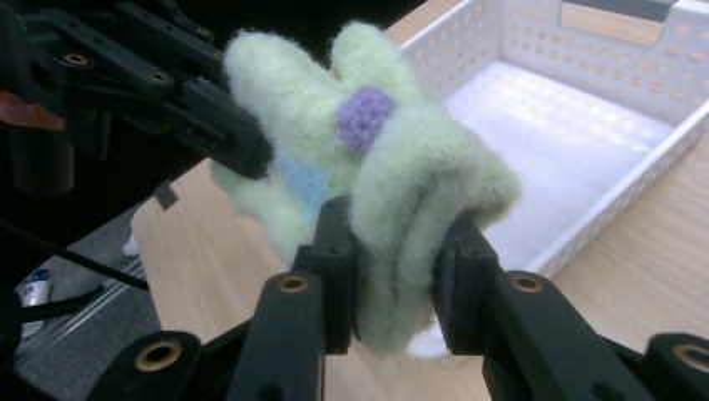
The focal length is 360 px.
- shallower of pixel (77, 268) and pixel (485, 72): pixel (485, 72)
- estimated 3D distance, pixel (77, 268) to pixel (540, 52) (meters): 1.72
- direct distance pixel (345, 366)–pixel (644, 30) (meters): 0.41
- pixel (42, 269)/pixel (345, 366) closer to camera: pixel (345, 366)
